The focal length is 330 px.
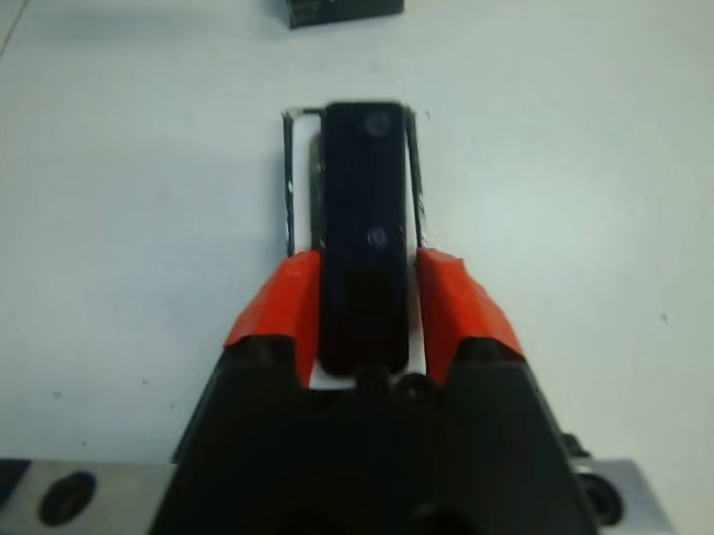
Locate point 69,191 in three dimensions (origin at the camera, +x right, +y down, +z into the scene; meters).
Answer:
(-0.129, -0.042, 0.142)

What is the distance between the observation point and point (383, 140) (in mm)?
111

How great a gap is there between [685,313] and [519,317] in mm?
65

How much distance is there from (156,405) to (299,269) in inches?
3.34

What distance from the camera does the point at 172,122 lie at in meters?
0.144

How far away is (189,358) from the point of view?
0.430 feet

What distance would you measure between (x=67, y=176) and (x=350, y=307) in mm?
141

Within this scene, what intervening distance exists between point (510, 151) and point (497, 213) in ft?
0.090

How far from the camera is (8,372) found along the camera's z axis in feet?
0.433

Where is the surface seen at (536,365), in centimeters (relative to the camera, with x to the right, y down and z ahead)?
(6.4, 2.9, 12.7)

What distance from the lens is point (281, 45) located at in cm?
14.7

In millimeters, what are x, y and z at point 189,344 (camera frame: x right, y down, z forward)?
(-71, 22, 132)

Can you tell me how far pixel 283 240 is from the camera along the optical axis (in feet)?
0.445

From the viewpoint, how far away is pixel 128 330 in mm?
133

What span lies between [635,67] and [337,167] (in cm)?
14.1

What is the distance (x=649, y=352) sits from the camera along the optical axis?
12.6 centimetres

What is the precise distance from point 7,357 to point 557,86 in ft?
0.842

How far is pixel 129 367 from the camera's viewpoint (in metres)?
0.131
